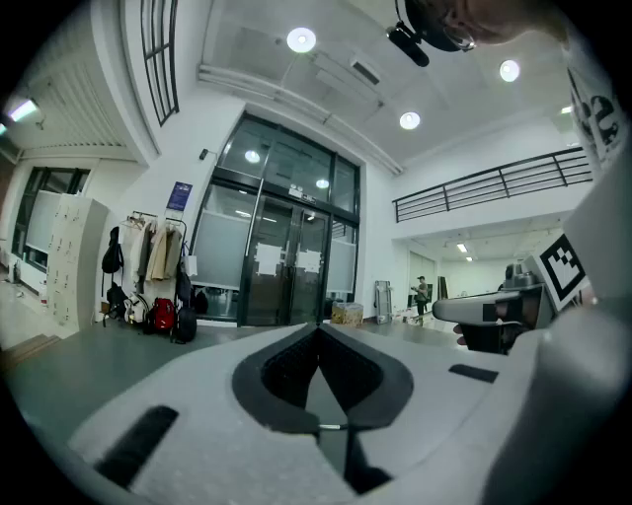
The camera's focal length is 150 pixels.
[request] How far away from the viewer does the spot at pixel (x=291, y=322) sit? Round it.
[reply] 284 cm
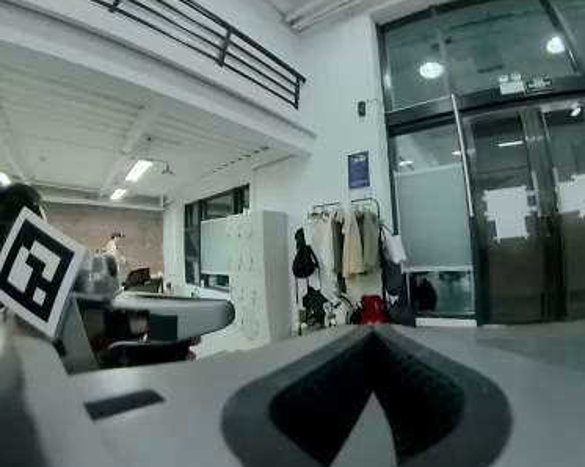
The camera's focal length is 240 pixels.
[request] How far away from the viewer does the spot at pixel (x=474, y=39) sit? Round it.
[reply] 187 cm
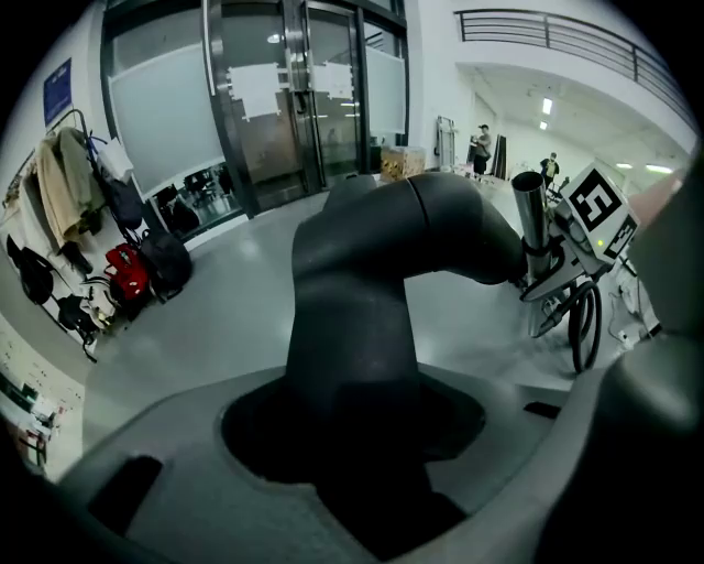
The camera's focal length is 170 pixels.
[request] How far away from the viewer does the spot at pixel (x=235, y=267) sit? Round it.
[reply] 98 cm
